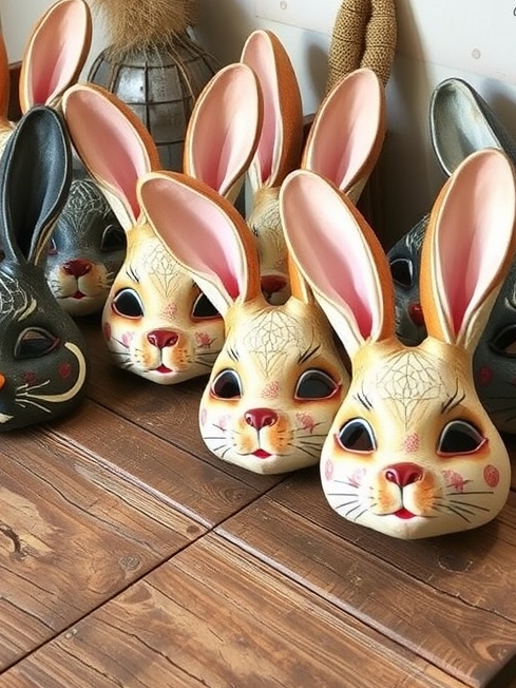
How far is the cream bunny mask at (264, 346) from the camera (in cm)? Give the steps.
Edge pixels: (194, 180), (272, 475)
True size ≈ 19.9 cm
Size in the image = √((272 - 194)² + (475 - 180)²) = 305 px
Focal length ≈ 990 px
Distance from the camera = focal length · true size / size in the image = 990 · 19.9 / 305 = 64.6 cm
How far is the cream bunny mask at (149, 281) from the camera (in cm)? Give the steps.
Edge pixels: (104, 90), (143, 378)
True size ≈ 21.3 cm
Size in the image = √((143 - 104)² + (378 - 90)²) = 291 px
Distance from the camera = focal length · true size / size in the image = 990 · 21.3 / 291 = 72.5 cm
